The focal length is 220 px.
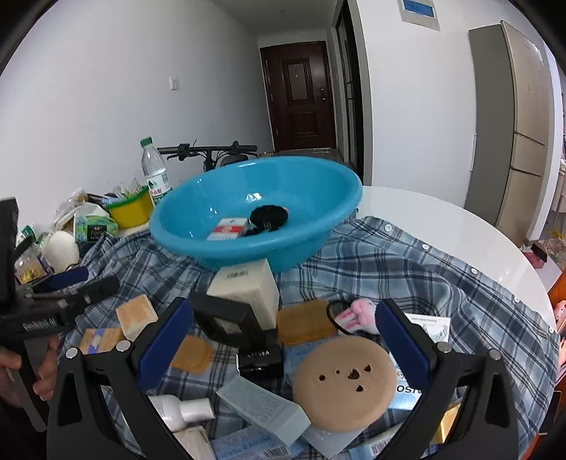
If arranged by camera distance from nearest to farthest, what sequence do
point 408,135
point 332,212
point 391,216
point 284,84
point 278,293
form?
1. point 332,212
2. point 278,293
3. point 391,216
4. point 408,135
5. point 284,84

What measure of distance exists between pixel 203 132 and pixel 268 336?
5.562 ft

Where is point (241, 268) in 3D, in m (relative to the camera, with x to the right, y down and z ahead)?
(-0.045, 0.035, 0.232)

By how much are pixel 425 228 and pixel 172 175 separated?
1.294 meters

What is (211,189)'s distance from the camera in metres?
0.446

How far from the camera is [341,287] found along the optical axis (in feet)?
0.882

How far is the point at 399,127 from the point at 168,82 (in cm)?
157.0

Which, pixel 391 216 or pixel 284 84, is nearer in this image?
pixel 391 216

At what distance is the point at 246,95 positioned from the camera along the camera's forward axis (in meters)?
2.443

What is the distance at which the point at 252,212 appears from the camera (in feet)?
1.291

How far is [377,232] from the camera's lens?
0.343 metres

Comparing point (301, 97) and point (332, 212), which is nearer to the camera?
point (332, 212)

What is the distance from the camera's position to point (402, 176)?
143.3 centimetres

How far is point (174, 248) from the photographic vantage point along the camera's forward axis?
0.731ft

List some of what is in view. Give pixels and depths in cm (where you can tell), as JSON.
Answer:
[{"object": "grey-blue carton", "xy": [265, 410], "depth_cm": 11.4}, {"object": "red-and-white box", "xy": [227, 229], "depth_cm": 37.1}, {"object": "pink-and-white hair tie", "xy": [357, 312]}, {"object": "blue plastic basin", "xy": [254, 208]}, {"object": "cluttered counter", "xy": [442, 226], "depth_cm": 34.8}, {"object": "white carton", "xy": [248, 287], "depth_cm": 20.2}]

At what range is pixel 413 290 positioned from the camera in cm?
21.1

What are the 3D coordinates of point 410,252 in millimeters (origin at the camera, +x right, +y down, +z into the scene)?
(198, 25, 295)

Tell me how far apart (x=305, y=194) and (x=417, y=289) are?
29.5cm
